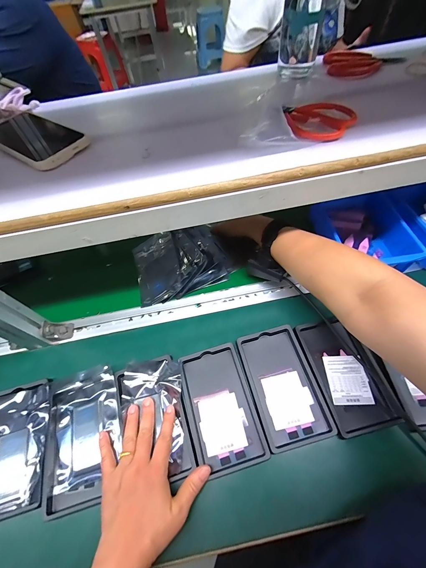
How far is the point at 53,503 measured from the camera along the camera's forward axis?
31.4cm

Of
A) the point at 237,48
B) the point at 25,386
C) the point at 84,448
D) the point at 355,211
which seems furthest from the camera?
the point at 237,48

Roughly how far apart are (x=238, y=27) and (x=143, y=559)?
46.01 inches

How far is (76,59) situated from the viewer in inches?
30.22

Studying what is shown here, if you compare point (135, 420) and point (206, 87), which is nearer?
point (135, 420)

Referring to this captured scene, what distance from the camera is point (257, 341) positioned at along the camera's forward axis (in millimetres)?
407

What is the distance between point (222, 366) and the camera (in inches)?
15.43

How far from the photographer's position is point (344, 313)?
12.77 inches

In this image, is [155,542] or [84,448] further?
[84,448]

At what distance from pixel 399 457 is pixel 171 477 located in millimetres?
291

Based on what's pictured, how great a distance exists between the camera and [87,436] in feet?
1.15

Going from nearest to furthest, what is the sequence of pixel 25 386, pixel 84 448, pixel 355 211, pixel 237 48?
pixel 84 448 → pixel 25 386 → pixel 355 211 → pixel 237 48

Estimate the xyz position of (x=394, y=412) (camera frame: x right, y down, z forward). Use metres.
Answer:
(0.247, 0.175, 0.339)

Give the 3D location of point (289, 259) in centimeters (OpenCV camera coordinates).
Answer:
(11.8, -3.7, 38.3)

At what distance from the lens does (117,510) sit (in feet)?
0.90

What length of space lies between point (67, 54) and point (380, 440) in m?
1.18

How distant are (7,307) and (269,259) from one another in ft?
1.32

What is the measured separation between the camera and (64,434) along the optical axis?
0.36 m

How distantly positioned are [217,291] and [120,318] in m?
0.19

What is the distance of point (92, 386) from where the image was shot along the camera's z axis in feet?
1.24

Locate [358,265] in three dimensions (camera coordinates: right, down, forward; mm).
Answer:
(182, -23, 312)

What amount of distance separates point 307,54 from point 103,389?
0.60 metres

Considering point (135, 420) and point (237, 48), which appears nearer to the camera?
point (135, 420)
